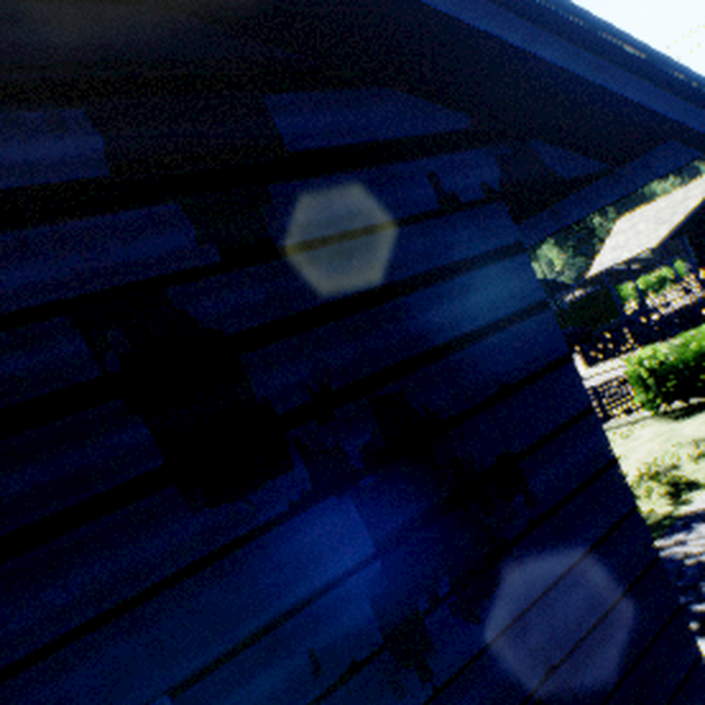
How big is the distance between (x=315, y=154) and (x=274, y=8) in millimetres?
444

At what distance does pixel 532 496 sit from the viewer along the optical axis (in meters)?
2.90

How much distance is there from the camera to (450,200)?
10.3 feet

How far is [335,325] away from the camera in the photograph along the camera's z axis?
2.58m

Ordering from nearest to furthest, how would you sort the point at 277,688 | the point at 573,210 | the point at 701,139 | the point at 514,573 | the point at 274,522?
the point at 277,688 < the point at 274,522 < the point at 514,573 < the point at 701,139 < the point at 573,210

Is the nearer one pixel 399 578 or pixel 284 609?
pixel 284 609

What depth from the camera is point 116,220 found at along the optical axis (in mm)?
2237

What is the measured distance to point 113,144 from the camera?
2.31 m

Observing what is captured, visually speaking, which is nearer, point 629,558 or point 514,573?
point 514,573

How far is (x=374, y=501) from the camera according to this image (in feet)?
8.05

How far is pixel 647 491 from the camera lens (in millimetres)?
14824

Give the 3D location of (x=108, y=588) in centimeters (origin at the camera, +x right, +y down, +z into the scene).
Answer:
(-55, 55, 191)

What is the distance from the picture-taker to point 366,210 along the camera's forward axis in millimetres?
2829

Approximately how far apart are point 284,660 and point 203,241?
1169mm

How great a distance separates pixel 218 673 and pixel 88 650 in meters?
0.32

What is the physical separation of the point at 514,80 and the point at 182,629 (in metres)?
2.33

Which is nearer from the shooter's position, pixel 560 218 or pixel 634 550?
pixel 634 550

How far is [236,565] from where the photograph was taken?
83.4 inches

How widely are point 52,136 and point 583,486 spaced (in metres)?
2.17

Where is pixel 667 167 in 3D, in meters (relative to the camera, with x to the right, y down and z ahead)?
(1.53, -0.88, 3.86)

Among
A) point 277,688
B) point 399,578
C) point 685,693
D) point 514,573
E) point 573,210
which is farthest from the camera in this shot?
point 573,210

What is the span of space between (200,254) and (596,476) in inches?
70.3

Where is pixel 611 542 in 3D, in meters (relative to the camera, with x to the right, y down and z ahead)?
(1.03, 0.75, 3.10)
